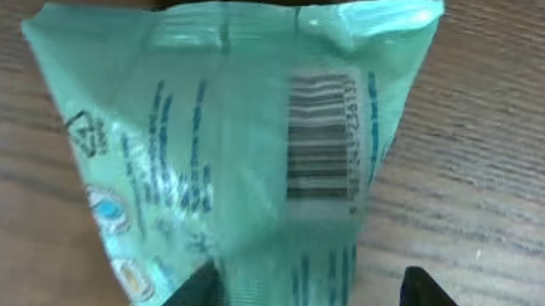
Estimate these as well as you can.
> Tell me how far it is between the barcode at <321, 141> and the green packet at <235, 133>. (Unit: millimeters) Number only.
15
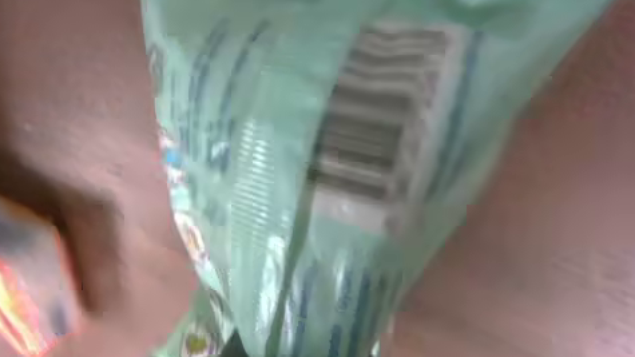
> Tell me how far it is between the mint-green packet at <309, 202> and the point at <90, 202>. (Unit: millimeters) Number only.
111
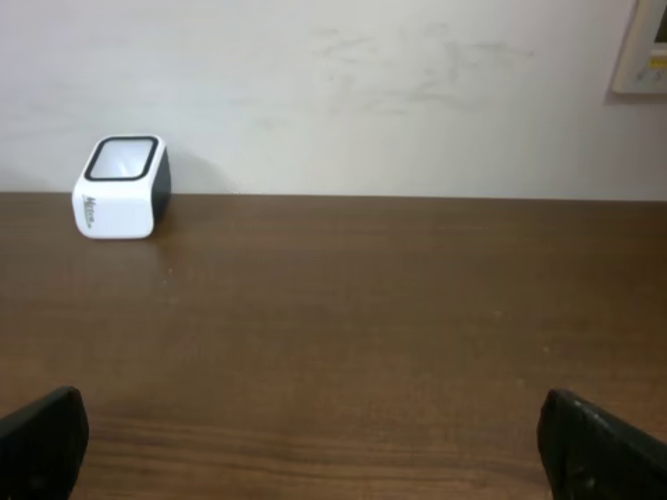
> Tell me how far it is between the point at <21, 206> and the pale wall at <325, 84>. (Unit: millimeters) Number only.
442
